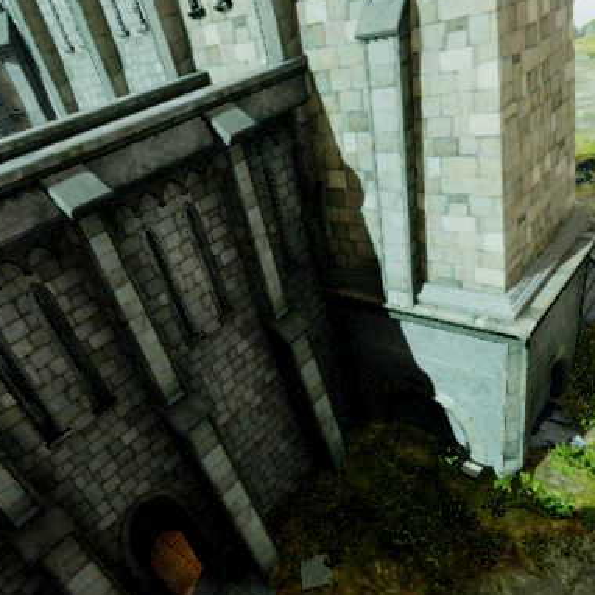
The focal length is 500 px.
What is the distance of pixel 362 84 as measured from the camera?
1051 centimetres

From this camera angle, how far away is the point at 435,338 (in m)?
11.8

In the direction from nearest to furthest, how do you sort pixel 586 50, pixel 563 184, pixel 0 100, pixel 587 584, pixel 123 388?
pixel 123 388 < pixel 587 584 < pixel 563 184 < pixel 0 100 < pixel 586 50

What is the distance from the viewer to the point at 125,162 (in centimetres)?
855

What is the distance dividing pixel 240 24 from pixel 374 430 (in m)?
10.9

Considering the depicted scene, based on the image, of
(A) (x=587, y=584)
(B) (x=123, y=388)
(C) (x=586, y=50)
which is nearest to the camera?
(B) (x=123, y=388)

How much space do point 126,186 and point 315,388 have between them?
256 inches

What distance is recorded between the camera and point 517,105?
948 cm

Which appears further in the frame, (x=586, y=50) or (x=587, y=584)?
(x=586, y=50)

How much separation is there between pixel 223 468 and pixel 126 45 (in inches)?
467

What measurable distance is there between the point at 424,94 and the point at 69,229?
22.1ft

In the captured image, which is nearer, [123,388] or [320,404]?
[123,388]

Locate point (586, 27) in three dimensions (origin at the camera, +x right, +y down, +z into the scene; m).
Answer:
(31.55, -28.96, 58.04)

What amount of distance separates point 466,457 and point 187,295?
8.73 m

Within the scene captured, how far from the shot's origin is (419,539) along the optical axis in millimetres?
11284

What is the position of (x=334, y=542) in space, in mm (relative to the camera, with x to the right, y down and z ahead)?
(929, 6220, 11917)

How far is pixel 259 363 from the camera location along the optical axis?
39.1 ft

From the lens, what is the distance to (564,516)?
11112mm

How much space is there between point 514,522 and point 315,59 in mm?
11315

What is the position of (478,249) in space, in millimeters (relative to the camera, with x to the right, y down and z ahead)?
(3684, -900, 10260)

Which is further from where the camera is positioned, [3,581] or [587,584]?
[587,584]

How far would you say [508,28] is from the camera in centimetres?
879

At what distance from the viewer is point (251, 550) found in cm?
1123
